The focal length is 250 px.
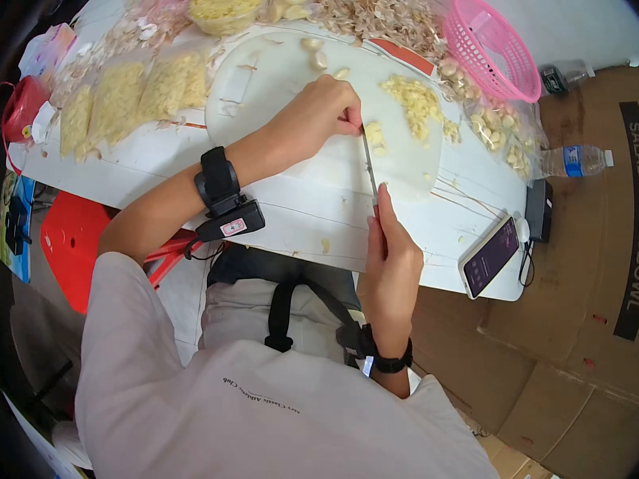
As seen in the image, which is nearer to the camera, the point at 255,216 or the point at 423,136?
the point at 255,216

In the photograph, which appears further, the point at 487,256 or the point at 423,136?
the point at 487,256

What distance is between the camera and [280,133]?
0.19 metres

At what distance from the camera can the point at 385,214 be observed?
0.24 metres

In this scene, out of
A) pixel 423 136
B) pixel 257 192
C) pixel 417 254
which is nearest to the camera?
pixel 417 254

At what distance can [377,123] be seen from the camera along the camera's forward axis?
0.929 feet

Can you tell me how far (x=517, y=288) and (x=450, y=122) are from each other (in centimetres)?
38.0

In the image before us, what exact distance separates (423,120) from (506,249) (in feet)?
0.91

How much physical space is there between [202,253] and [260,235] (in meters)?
0.76

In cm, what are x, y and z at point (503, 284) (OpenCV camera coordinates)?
(38.8, 9.8, 40.5)

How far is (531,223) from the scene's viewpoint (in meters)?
0.36

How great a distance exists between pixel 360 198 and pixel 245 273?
0.23 metres

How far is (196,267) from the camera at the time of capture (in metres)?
0.92

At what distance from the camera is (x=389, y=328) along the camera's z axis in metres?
0.23

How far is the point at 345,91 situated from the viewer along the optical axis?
191 mm

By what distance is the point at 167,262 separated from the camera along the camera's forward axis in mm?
706

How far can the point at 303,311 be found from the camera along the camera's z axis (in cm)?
37.9

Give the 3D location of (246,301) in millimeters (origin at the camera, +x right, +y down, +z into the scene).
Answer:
(-117, 98, 370)

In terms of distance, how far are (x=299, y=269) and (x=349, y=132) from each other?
26.6 cm

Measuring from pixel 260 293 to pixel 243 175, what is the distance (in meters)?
0.22

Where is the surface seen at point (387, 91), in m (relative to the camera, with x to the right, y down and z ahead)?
(0.091, -0.206, 0.286)

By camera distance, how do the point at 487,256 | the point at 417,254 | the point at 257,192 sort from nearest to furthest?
1. the point at 417,254
2. the point at 257,192
3. the point at 487,256

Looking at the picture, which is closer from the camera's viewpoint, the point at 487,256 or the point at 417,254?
the point at 417,254
